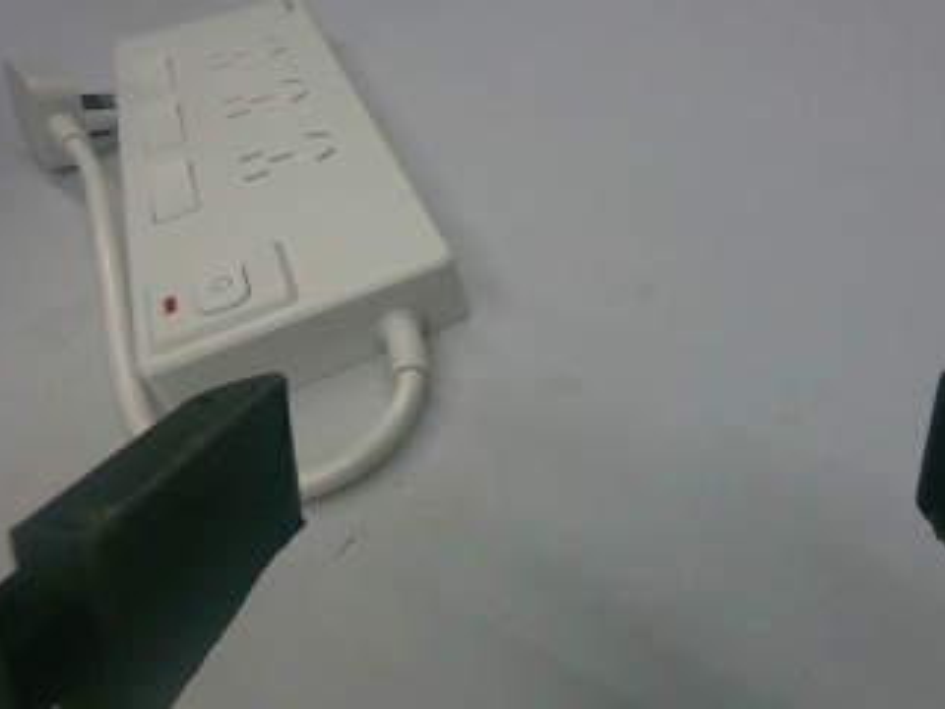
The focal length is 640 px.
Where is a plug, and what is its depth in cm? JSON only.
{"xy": [42, 87], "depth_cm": 24.9}
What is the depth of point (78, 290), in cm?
22.1
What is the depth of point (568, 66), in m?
0.306
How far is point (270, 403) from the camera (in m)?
0.082
